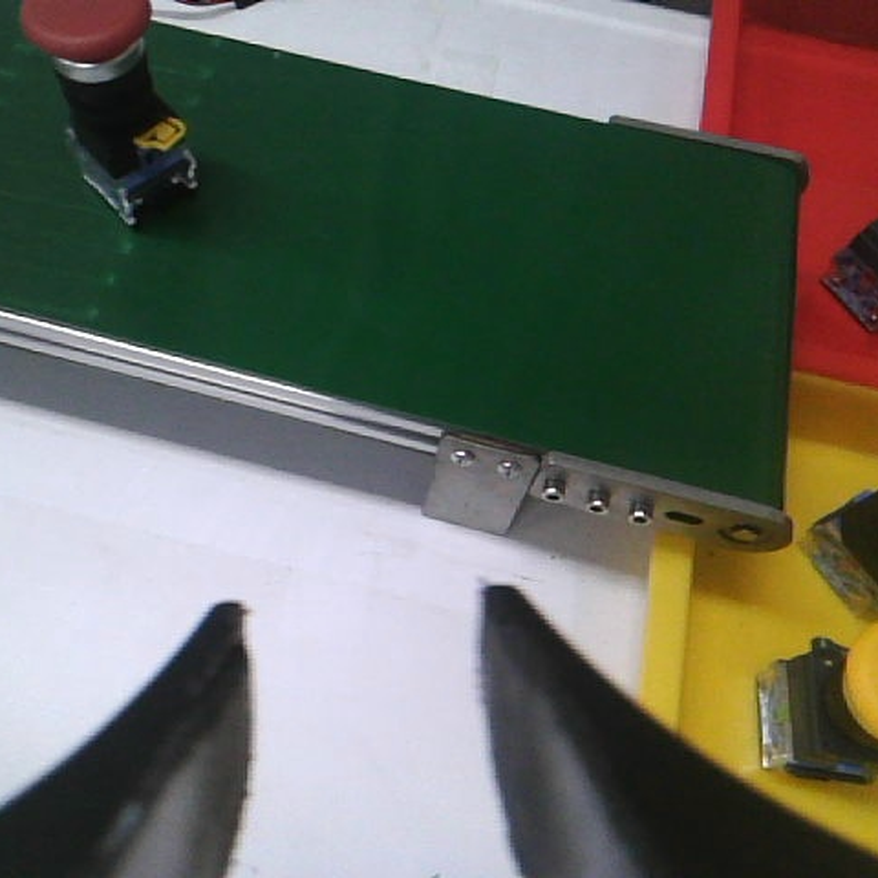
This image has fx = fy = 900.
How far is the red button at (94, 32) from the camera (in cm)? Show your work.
Actual size ≈ 3.4 cm
Opposite edges: (24, 32), (145, 32)
Size in the image = 145 - 24 = 121 px
Distance from the camera = focal length * actual size / size in the image = 900 * 3.4 / 121 = 25.3 cm
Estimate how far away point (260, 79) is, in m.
0.357
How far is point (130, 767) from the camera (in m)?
0.076
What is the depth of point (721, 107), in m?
0.411
